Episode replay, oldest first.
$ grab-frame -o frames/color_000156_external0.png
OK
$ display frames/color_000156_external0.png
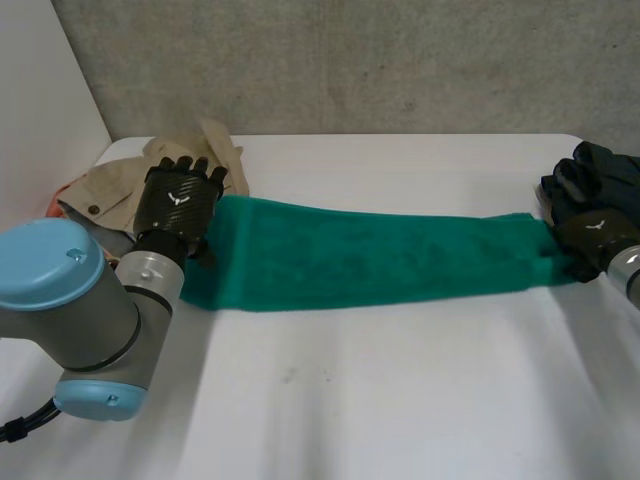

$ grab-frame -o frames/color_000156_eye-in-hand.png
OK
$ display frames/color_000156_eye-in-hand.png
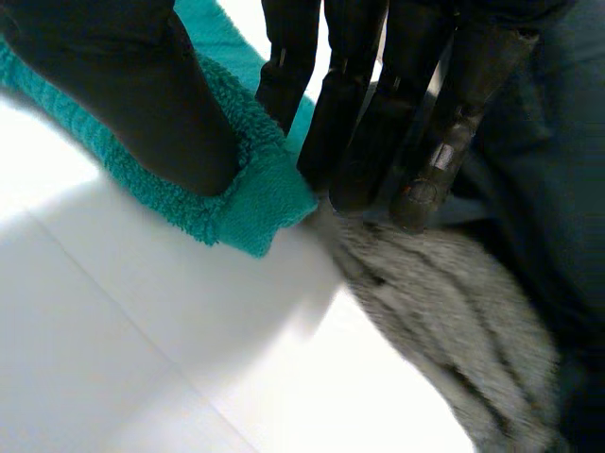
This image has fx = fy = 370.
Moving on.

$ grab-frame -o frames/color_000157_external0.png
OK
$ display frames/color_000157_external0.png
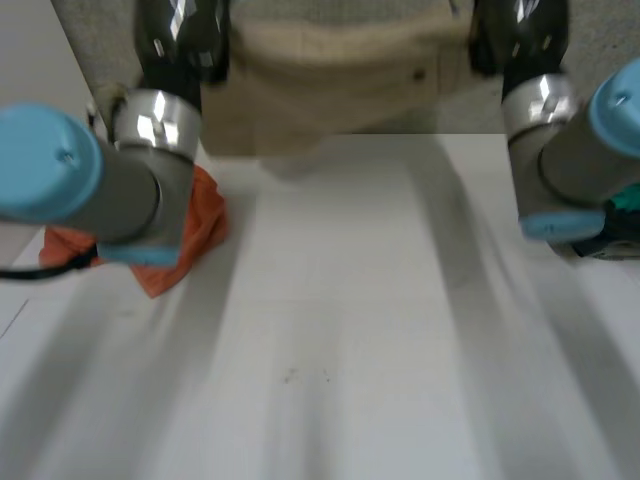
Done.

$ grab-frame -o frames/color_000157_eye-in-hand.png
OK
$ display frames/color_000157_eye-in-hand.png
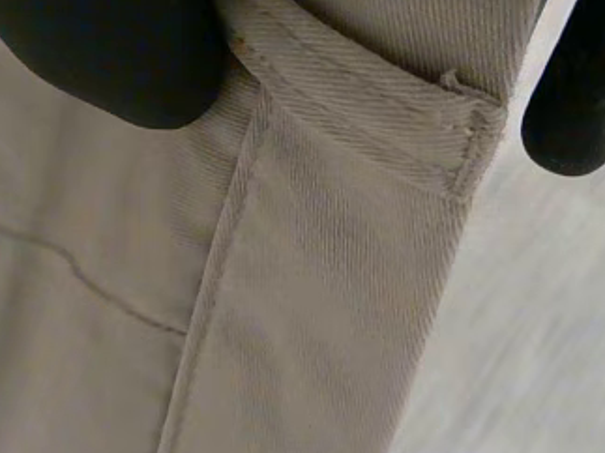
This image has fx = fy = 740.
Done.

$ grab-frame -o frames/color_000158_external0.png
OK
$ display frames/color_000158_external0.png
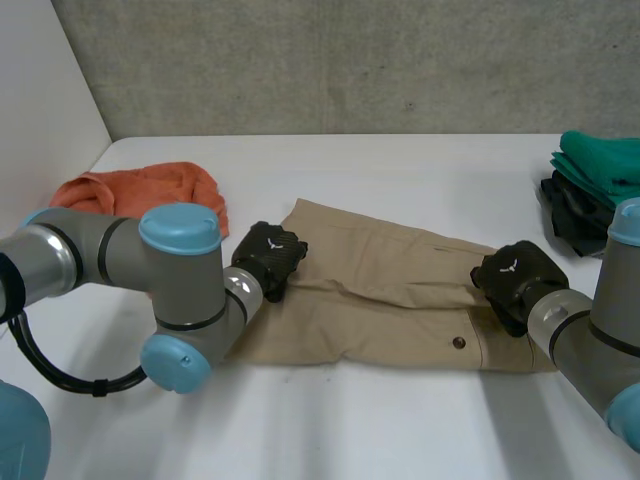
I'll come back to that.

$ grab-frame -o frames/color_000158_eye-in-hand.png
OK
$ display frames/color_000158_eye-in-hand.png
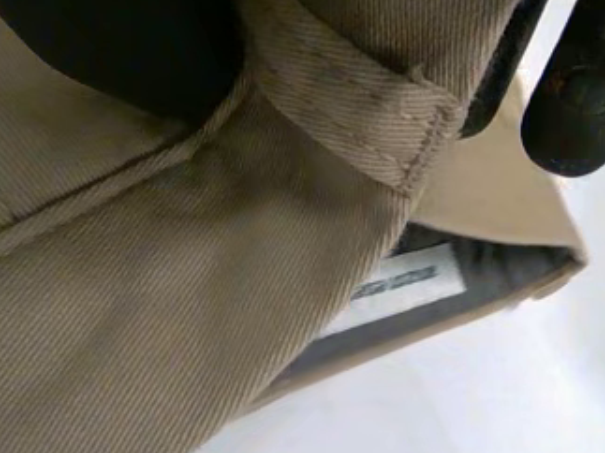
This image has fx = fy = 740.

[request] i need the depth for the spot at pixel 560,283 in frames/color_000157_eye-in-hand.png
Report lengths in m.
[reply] That's 0.519 m.
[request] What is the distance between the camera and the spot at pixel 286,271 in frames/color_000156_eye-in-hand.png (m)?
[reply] I'd estimate 0.167 m.
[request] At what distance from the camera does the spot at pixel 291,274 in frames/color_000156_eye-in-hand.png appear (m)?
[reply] I'd say 0.168 m.
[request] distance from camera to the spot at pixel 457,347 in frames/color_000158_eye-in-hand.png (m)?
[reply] That's 0.238 m.
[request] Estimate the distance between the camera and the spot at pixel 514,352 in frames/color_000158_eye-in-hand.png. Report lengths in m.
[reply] The depth is 0.255 m.
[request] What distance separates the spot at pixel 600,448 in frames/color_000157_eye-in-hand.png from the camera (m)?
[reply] 0.493 m.
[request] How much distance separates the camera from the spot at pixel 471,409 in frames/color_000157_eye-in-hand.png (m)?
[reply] Looks like 0.503 m.
